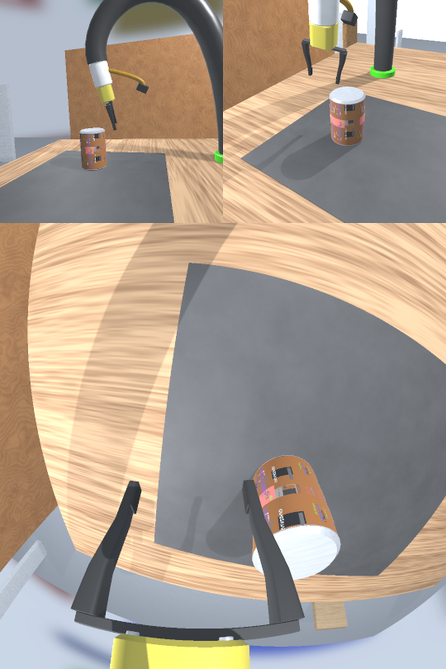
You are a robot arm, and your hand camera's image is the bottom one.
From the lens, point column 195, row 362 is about 203 mm away.
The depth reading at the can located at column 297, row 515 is 154 mm.
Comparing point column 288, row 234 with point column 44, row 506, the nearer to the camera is point column 288, row 234.
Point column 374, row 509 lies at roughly 265 mm from the camera.
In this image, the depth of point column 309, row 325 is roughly 177 mm.
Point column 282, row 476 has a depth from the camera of 202 mm.
